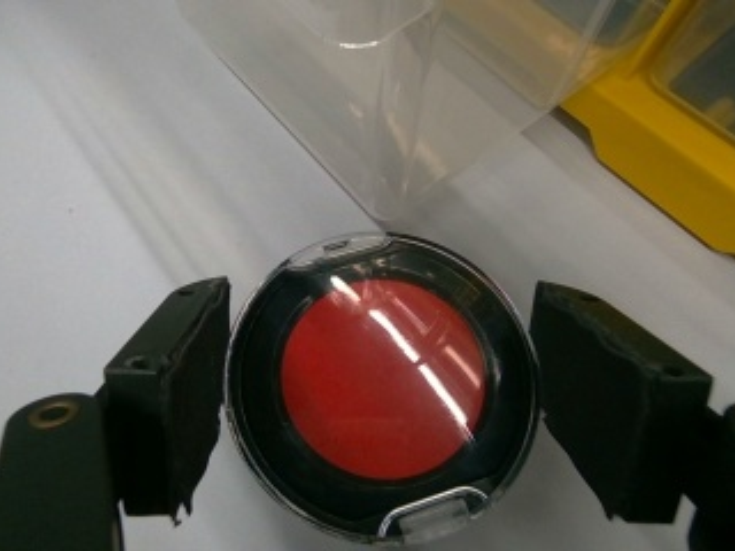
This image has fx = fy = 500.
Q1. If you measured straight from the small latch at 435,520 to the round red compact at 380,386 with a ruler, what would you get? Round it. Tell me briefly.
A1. Just about 2 cm.

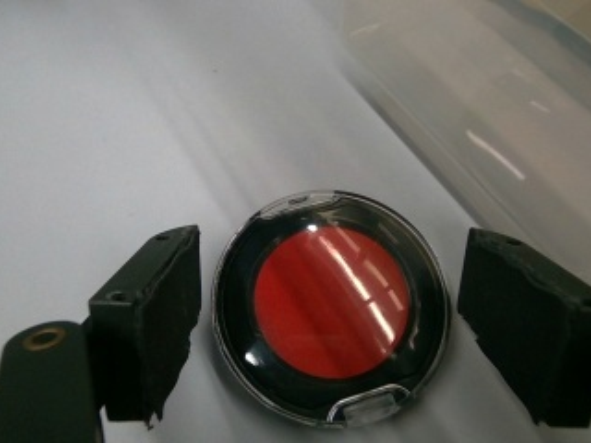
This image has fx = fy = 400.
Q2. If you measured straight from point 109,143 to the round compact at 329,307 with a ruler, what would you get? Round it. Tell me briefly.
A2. Just about 9 cm.

